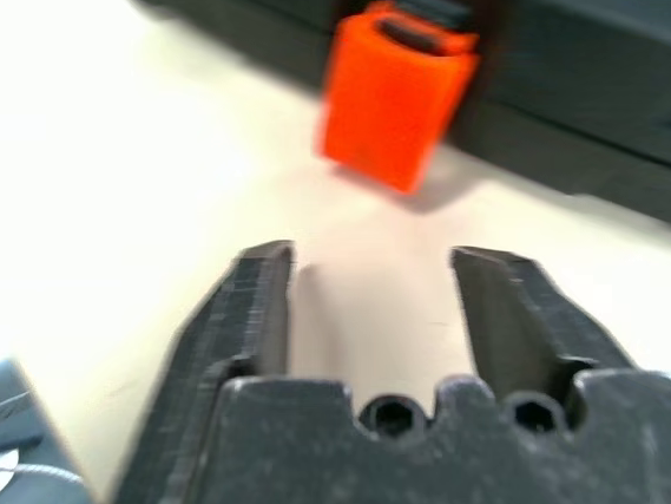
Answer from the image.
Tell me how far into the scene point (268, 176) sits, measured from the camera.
13.7 cm.

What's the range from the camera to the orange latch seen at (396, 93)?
10.9 cm.

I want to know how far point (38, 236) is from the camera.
12.6 cm.

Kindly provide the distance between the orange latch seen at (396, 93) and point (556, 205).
6.3 cm.

